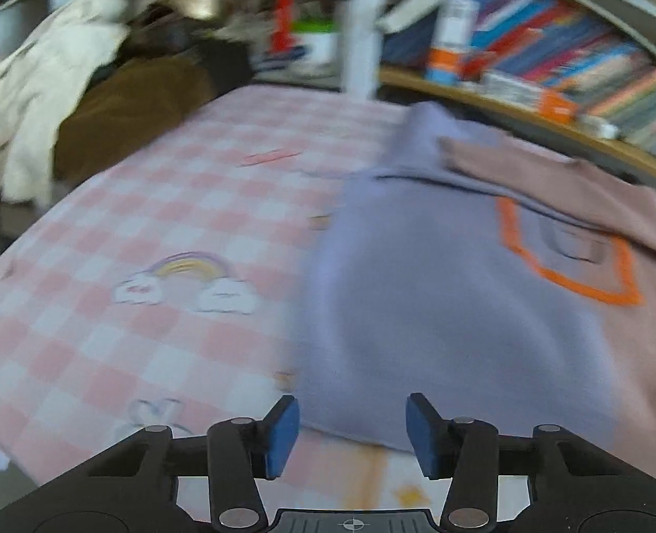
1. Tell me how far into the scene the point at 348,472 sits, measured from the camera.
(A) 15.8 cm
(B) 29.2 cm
(A)
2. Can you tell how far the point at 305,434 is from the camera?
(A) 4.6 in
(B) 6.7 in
(B)
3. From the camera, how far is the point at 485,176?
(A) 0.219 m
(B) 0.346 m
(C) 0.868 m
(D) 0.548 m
(B)
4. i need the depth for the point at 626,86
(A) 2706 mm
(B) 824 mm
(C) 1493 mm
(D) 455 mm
(D)
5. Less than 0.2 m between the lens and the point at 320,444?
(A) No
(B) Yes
(B)
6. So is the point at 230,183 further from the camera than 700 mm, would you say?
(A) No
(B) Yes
(A)
